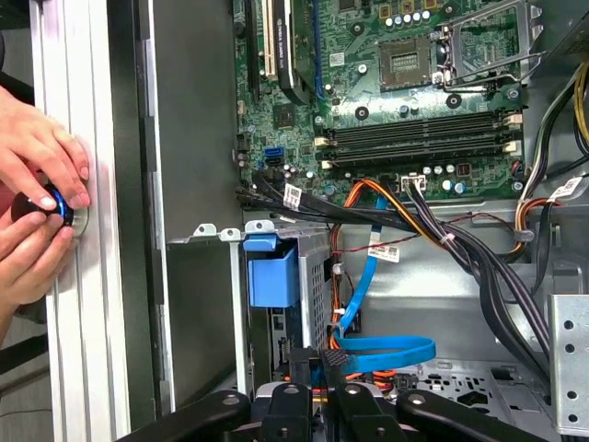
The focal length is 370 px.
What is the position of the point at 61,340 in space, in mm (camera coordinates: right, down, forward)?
(-295, 147, 461)

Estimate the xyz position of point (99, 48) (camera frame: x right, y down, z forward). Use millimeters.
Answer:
(-231, -212, 434)

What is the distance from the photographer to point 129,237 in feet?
0.682

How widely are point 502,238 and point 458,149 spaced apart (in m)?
0.085

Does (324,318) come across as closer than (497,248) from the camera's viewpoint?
Yes

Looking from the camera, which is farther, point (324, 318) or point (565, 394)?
point (324, 318)

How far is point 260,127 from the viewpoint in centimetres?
35.1

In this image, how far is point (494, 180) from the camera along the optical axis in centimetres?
29.1

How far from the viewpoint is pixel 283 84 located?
27.3cm

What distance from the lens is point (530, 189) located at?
275 mm

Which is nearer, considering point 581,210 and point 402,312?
point 581,210

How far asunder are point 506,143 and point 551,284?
0.108 m

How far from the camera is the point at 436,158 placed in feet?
0.973

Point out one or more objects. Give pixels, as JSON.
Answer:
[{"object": "blue data cable", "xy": [368, 277]}]

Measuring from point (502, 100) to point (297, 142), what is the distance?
0.565 ft

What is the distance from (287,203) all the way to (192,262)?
84 millimetres

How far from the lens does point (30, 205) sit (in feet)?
1.308

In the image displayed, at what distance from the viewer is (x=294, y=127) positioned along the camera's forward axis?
34.1 centimetres
